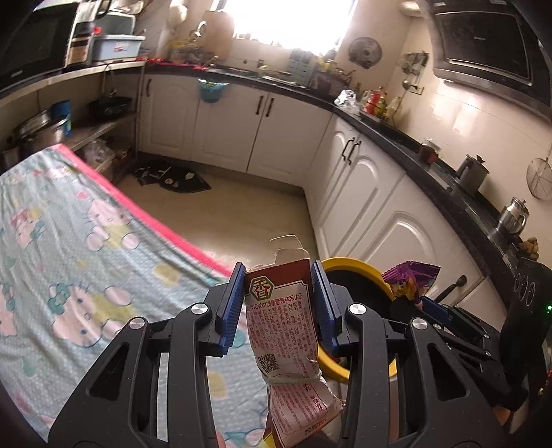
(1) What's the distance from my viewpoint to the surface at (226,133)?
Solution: 1.25 m.
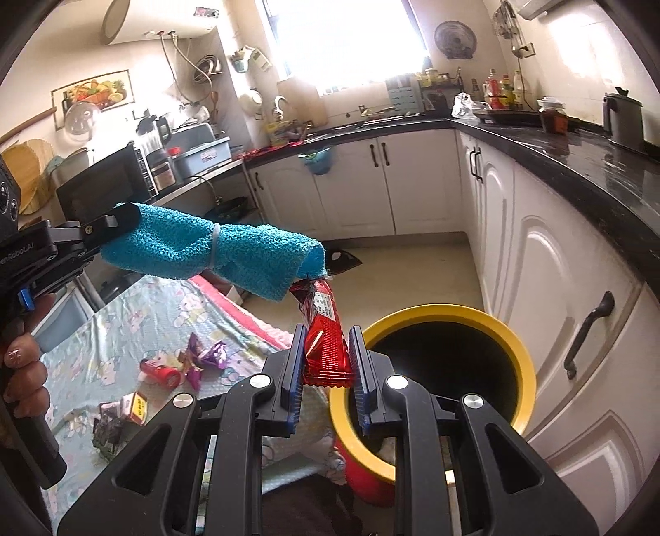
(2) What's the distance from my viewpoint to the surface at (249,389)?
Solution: 0.07 m.
